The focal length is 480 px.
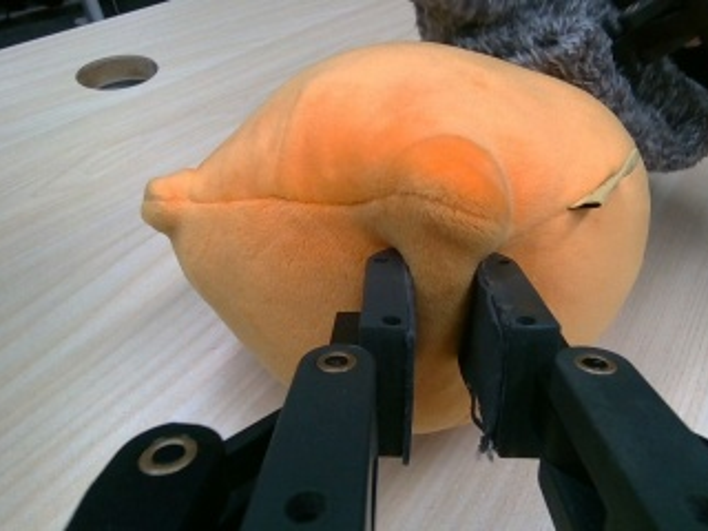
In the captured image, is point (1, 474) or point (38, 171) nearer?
point (1, 474)

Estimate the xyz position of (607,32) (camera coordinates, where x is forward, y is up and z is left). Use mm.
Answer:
(166, 85, -92)

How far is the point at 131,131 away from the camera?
0.281 metres

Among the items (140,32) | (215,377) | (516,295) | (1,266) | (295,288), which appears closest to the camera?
(516,295)

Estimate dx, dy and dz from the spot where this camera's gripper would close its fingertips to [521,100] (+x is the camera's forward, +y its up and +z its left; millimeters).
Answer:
(4, 49, -22)

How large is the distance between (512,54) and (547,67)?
0.014 meters

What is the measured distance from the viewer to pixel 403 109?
0.306 ft

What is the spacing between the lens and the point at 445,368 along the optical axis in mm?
98

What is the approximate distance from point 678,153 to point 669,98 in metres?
0.023

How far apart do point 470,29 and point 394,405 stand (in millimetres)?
154

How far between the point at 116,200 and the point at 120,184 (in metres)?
0.012

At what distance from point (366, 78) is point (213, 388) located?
12.1 cm

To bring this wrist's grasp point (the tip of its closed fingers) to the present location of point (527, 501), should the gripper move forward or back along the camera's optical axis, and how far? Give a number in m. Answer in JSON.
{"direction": "forward", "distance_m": 0.032}

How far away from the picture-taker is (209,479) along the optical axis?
0.187 feet

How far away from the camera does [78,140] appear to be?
0.275 meters

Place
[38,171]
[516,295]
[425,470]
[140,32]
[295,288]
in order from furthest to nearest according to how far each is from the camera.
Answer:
[140,32], [38,171], [425,470], [295,288], [516,295]

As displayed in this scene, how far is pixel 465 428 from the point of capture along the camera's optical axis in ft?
0.527

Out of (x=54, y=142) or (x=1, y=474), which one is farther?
(x=54, y=142)

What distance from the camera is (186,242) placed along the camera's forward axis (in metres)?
0.118

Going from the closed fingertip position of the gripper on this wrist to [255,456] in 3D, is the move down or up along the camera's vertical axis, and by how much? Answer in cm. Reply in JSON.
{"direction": "down", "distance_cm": 1.9}

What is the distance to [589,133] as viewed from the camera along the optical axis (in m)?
0.109

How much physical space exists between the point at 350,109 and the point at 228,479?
0.224 feet

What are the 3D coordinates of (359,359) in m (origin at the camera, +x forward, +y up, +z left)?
(0.070, -0.014, -0.001)

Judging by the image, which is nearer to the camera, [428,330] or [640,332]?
[428,330]

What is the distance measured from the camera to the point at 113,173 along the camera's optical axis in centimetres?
25.5

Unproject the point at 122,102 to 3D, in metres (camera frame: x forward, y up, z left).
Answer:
(0.302, 0.098, 0.139)

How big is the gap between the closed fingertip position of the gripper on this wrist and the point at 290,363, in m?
0.039
